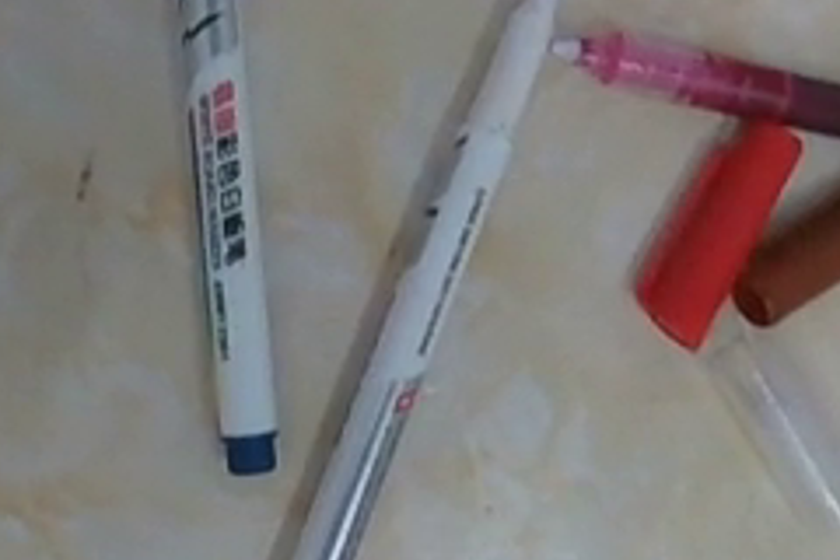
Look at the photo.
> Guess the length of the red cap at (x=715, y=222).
About 4.1 centimetres.
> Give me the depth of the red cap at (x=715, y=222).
About 24.3 centimetres.
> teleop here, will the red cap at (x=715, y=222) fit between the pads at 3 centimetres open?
Yep.
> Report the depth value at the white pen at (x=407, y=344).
About 23.8 centimetres.
